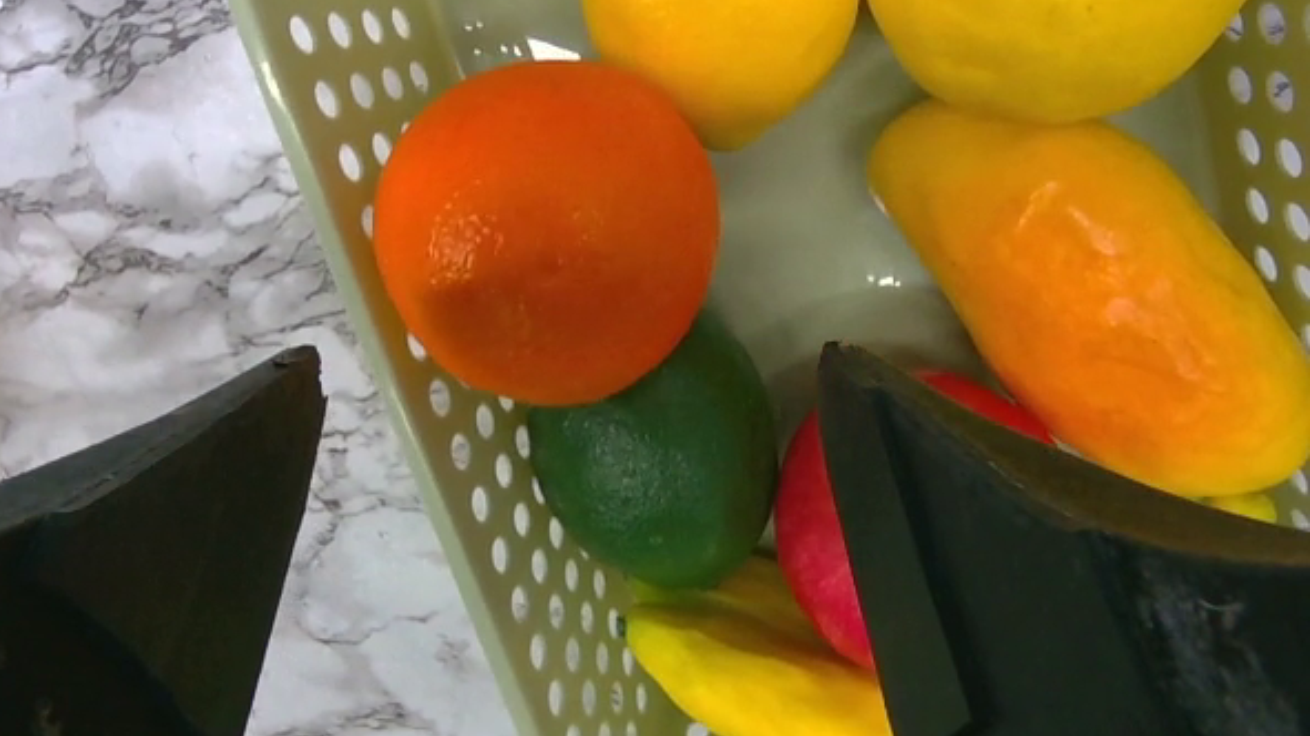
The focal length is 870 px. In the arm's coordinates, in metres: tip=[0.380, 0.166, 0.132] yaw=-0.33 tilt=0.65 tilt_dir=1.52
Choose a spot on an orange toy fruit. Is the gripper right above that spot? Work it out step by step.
Orange toy fruit: at (548, 198)
Where the gripper would land: (602, 325)
Error right in the picture ~ -0.009 m
Error up in the picture ~ 0.026 m
Picture right, in the arm's axes = (cos(yaw), sin(yaw)) = (cos(-0.33), sin(-0.33)) = (0.946, -0.324)
Picture up, in the arm's axes = (-sin(yaw), cos(yaw)) = (0.324, 0.946)
Move = error right * picture right + error up * picture up = -0.009 * (0.946, -0.324) + 0.026 * (0.324, 0.946) = (0.000, 0.028) m
Goal = tip + move = (0.380, 0.166) + (0.000, 0.028) = (0.380, 0.194) m
Length of the move = sqrt(0.000**2 + 0.028**2) = 0.028 m
Lined up (within 0.02 m)? 0.028 >= 0.02, so no
